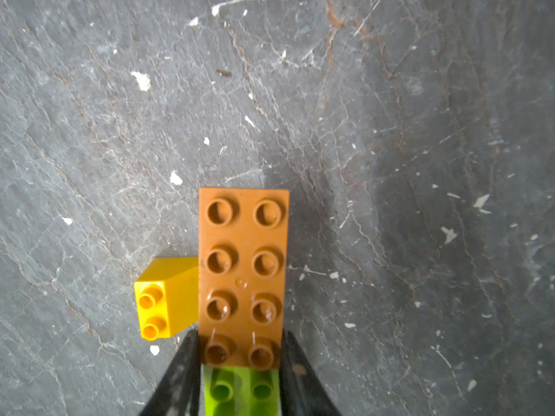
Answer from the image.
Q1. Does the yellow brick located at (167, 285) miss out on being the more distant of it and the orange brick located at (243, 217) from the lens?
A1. no

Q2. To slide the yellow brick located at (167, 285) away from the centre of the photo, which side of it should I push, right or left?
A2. right

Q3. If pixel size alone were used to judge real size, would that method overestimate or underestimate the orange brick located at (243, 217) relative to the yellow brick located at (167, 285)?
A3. overestimate

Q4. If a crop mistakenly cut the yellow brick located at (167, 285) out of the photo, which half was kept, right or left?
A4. right

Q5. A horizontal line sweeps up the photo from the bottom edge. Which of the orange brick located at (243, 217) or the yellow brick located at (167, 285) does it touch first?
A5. the yellow brick

